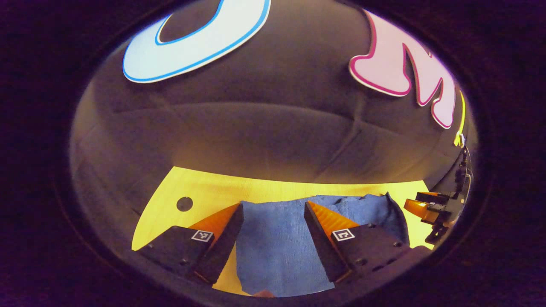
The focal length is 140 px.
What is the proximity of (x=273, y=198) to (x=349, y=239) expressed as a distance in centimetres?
30.2

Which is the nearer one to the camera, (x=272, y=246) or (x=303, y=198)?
(x=272, y=246)

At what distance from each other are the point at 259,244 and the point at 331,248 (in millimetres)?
234

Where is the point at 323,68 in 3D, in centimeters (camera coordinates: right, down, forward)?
(6.1, -12.1, 12.4)

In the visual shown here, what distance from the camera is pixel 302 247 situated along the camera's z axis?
0.229 meters

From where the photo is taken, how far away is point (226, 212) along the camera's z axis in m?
0.123

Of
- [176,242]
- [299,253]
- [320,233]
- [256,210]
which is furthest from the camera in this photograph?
[256,210]

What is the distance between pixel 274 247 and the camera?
231mm

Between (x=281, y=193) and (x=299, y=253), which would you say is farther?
(x=281, y=193)

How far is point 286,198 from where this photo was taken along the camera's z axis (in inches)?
13.88

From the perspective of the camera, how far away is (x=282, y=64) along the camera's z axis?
126mm

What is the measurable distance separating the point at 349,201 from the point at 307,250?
0.179 metres

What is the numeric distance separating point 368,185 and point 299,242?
0.336m

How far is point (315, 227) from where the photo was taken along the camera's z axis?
0.105 meters

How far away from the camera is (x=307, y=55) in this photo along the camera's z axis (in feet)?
0.367

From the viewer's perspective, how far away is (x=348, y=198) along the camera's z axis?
0.312 m

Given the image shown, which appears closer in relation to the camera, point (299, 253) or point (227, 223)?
point (227, 223)

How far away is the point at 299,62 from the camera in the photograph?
0.397 ft

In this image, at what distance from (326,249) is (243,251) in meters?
0.237

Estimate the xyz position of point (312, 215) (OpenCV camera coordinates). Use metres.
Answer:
(0.039, 0.066, 0.118)

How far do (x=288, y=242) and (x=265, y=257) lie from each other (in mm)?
65

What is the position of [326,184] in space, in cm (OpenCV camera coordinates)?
(16.8, 9.9, 39.3)

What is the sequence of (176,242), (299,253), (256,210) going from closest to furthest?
(176,242) < (299,253) < (256,210)
